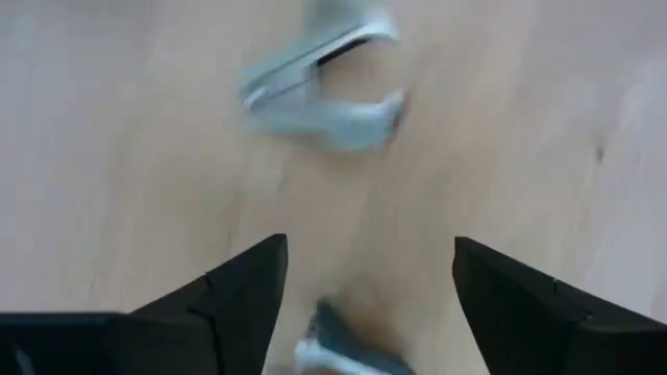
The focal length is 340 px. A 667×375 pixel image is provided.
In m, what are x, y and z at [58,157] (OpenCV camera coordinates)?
(-0.103, -0.012, 0.124)

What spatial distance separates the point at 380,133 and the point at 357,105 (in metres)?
0.014

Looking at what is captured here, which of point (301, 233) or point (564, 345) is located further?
point (301, 233)

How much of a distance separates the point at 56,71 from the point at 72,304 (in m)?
0.088

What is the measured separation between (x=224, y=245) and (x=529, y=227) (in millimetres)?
127

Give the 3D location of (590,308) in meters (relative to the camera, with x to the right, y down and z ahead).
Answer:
(0.047, 0.022, 0.062)

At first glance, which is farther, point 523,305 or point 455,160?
point 455,160

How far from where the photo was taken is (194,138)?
128 mm

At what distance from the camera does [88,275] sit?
128 mm

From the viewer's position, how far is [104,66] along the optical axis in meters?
0.123

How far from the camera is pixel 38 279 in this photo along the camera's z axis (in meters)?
0.127

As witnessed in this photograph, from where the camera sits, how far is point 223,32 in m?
0.125

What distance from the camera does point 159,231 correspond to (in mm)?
129

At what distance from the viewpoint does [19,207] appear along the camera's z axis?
12.4cm

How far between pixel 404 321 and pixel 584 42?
0.453ft

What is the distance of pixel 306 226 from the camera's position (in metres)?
0.134
